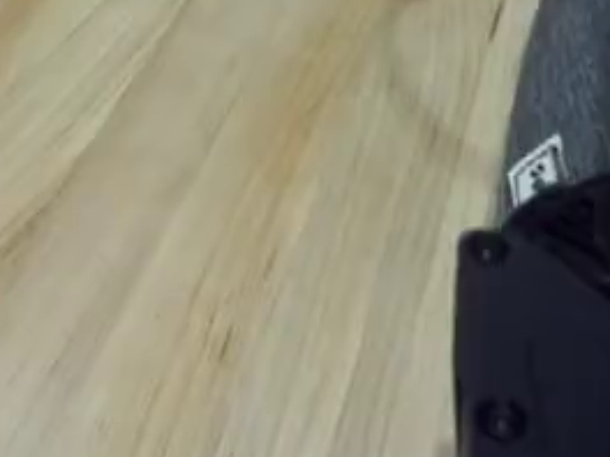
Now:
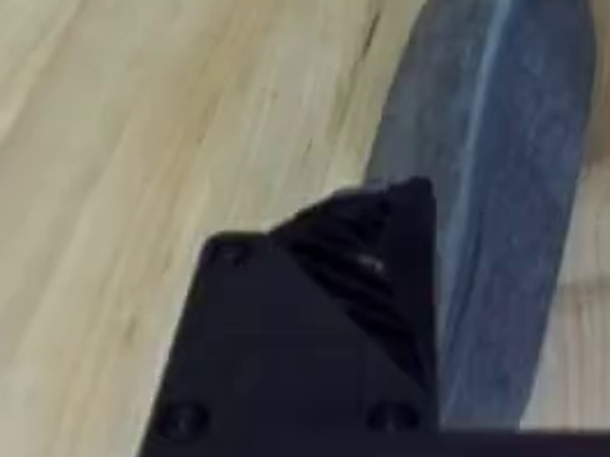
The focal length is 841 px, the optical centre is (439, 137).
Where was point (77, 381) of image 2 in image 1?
[159, 406]
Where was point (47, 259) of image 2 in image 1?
[129, 267]
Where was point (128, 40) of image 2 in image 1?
[226, 44]
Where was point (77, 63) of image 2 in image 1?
[171, 69]
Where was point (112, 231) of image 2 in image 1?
[205, 234]
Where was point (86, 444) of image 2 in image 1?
out of view
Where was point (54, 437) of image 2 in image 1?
out of view
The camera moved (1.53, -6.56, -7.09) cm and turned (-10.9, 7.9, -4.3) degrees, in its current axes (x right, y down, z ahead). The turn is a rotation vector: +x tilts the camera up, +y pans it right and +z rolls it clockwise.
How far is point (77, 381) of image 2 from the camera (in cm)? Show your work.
In image 1: (159, 406)
Lens distortion: small
With the camera's turn undone = (159, 406) rotated by (10.9, -7.9, 4.3) degrees = (23, 222)
Parallax in y = 222 - 381 = -159 px
Pixels from centre = 222 - 137 = 85 px
Depth = (focal length · move down - pixels from centre · move ahead) / parallax = (841 · (-6.56) - 85 · (-7.09)) / (-159) = (-5516.96 - (-602.65)) / (-159) = -4914.31 / (-159) = 30.9 cm
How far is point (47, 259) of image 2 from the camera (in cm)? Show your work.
In image 1: (129, 267)
Lens distortion: small
With the camera's turn undone = (129, 267) rotated by (10.9, -7.9, 4.3) degrees = (-11, 80)
Parallax in y = 80 - 259 = -179 px
Pixels from centre = 80 - 137 = -57 px
Depth = (focal length · move down - pixels from centre · move ahead) / parallax = (841 · (-6.56) - (-57) · (-7.09)) / (-179) = (-5516.96 - 404.13) / (-179) = -5921.09 / (-179) = 33.1 cm
